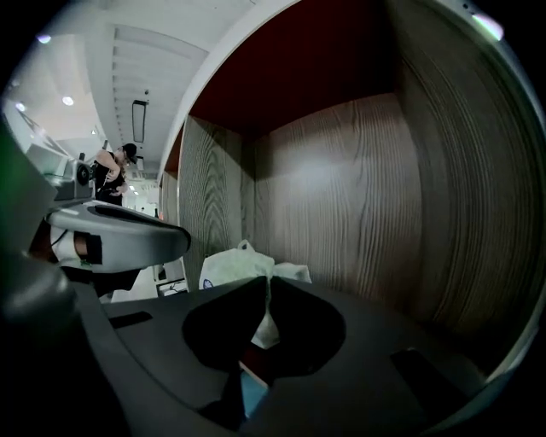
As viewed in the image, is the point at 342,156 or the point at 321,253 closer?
the point at 342,156

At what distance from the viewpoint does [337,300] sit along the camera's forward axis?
6.2 cm

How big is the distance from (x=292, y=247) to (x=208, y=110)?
9.16 inches

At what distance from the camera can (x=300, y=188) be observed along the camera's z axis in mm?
178

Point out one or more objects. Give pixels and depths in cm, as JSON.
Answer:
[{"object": "pack", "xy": [229, 265], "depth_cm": 12.7}]

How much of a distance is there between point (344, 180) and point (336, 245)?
0.079m

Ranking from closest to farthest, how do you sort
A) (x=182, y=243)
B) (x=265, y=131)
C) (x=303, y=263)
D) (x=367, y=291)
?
(x=182, y=243) < (x=367, y=291) < (x=303, y=263) < (x=265, y=131)

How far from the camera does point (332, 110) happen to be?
0.136m

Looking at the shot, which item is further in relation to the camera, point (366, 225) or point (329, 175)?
point (329, 175)

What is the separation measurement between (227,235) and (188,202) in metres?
0.076

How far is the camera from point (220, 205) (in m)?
0.188

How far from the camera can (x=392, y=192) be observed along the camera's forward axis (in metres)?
0.105

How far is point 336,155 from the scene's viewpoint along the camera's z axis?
0.142 metres

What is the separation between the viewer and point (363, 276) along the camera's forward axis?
125 millimetres

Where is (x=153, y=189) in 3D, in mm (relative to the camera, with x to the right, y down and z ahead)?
(-1358, -295, 1156)

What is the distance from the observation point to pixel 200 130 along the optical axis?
0.508ft

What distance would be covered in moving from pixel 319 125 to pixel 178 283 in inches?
33.74

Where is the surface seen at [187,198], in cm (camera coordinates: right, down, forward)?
(-11.1, -2.2, 14.9)
